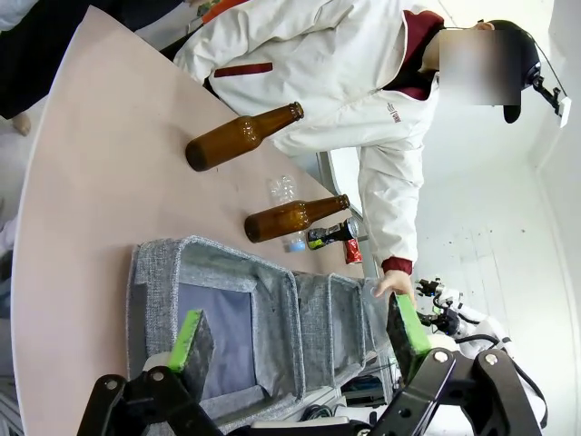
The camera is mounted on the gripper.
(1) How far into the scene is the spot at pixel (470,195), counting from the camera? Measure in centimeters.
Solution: 336.6 cm
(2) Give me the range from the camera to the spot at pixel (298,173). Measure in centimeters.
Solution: 92.1 cm
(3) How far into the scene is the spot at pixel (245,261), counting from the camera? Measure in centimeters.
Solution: 44.5 cm
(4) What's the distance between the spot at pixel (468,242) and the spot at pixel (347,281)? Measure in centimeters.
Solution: 312.5 cm
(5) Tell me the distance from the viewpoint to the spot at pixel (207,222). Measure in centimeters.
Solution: 50.3 cm
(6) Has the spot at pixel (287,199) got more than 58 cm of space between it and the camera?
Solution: Yes
